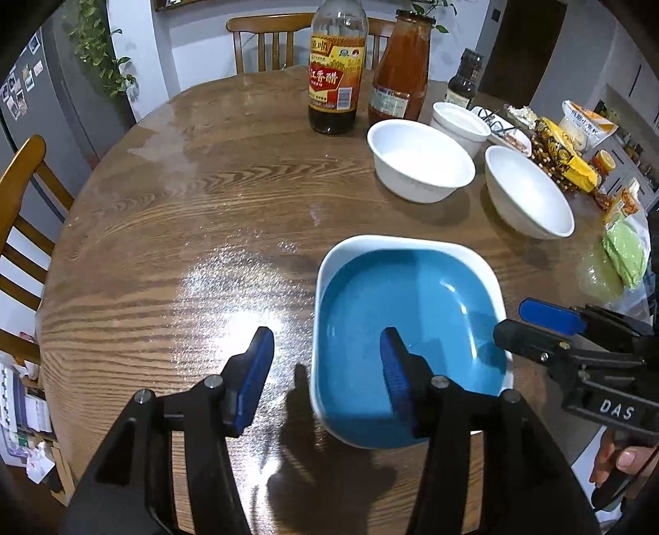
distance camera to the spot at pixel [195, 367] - 16 centimeters
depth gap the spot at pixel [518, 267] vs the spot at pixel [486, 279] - 4 centimeters
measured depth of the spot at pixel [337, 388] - 14 centimeters
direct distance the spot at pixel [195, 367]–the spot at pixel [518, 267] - 32 centimeters
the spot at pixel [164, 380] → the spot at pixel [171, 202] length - 19 centimeters
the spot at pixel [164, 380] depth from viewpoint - 15 centimeters
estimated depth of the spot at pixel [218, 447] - 5 centimeters
